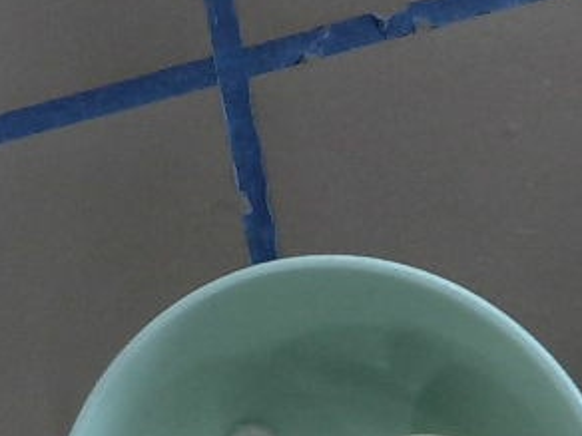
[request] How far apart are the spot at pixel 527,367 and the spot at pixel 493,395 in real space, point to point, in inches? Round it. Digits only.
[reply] 1
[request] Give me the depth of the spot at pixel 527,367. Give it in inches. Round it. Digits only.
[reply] 8
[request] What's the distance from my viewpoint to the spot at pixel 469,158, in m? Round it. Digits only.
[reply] 0.27
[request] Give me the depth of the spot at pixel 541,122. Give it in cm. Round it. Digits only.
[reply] 26
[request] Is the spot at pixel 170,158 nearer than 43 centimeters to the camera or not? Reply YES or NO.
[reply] YES
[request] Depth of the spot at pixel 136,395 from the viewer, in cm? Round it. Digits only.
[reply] 23
